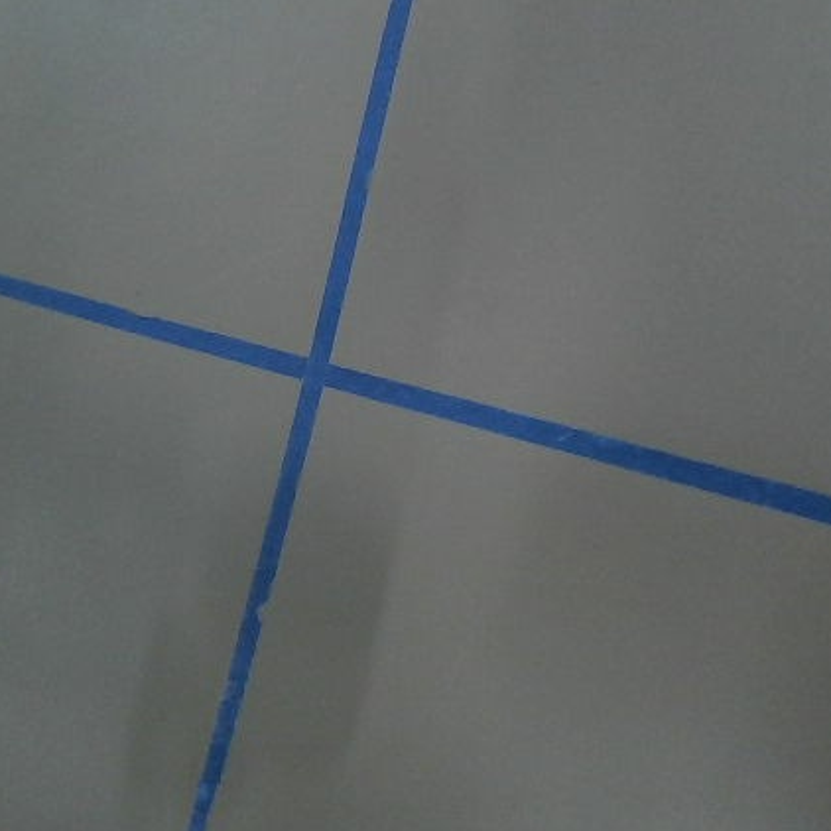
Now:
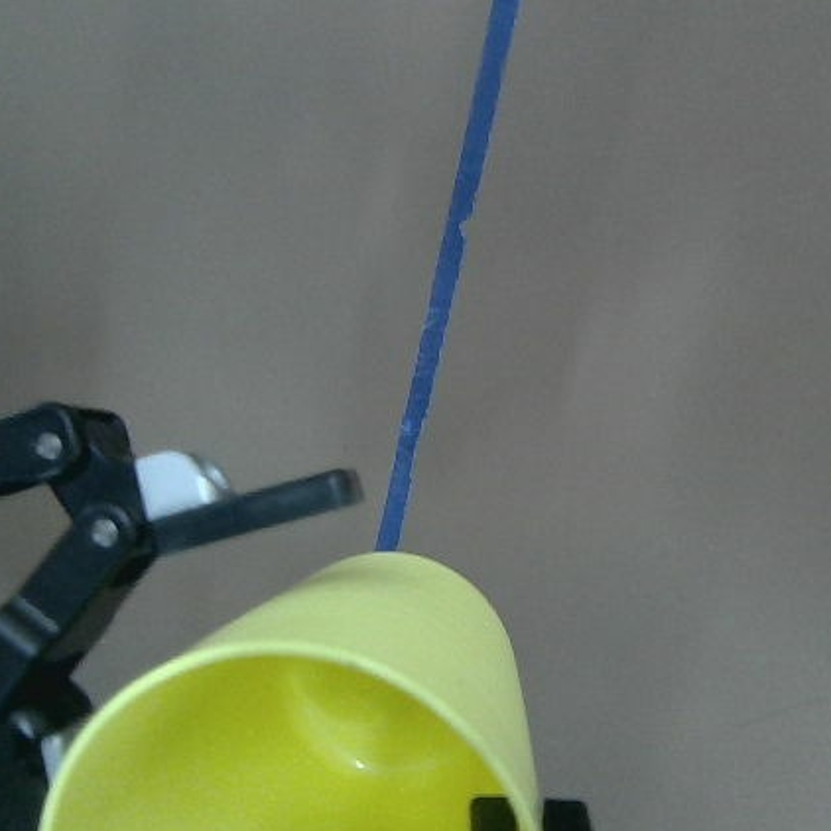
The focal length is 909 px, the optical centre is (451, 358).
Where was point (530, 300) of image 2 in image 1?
[314, 682]
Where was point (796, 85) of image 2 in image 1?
[522, 527]
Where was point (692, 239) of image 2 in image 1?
[445, 643]
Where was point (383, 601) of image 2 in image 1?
out of view
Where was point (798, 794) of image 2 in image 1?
out of view
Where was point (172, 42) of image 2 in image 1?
[18, 419]
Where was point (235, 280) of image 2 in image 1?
[54, 637]
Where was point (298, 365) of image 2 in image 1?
[106, 723]
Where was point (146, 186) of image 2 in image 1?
out of view
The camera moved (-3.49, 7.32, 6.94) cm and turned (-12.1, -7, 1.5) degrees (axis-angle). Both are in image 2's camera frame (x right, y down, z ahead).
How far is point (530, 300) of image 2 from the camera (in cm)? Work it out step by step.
Same point in image 1: (314, 682)
Lens distortion: small
With the camera's turn undone = (314, 682) rotated by (12.1, 7, -1.5) degrees = (436, 477)
Disparity in y = 477 - 300 = 177 px
Pixels from centre = 477 - 358 = 119 px
Depth = (focal length * move down - pixels from centre * move ahead) / disparity = (909 * 7.32 - 119 * 6.94) / 177 = (6653.88 - 825.86) / 177 = 5828.02 / 177 = 32.9 cm
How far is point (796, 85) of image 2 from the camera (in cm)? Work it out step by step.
Same point in image 1: (522, 527)
Lens distortion: small
With the camera's turn undone = (522, 527) rotated by (12.1, 7, -1.5) degrees = (636, 331)
Disparity in y = 331 - 85 = 246 px
Pixels from centre = 331 - 358 = -27 px
Depth = (focal length * move down - pixels from centre * move ahead) / disparity = (909 * 7.32 - (-27) * 6.94) / 246 = (6653.88 - (-187.38)) / 246 = 6841.26 / 246 = 27.8 cm
